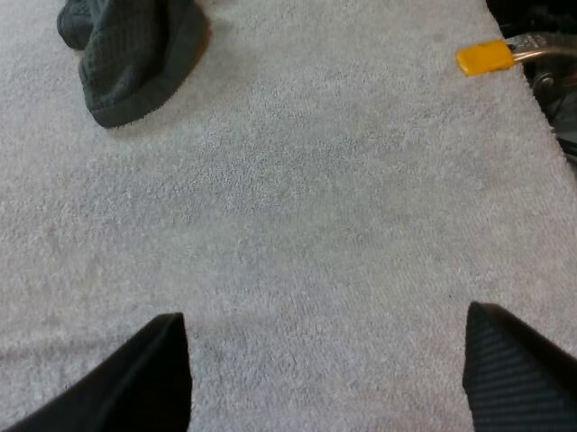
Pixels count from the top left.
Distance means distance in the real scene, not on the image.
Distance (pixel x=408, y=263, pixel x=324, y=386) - 7.1 centimeters
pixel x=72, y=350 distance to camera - 27.3 centimeters
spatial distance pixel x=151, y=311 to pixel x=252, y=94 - 16.2 centimeters
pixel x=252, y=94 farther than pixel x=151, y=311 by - 8.7 centimeters
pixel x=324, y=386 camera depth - 23.3 centimeters
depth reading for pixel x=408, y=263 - 26.0 centimeters
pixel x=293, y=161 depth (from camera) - 31.5 centimeters
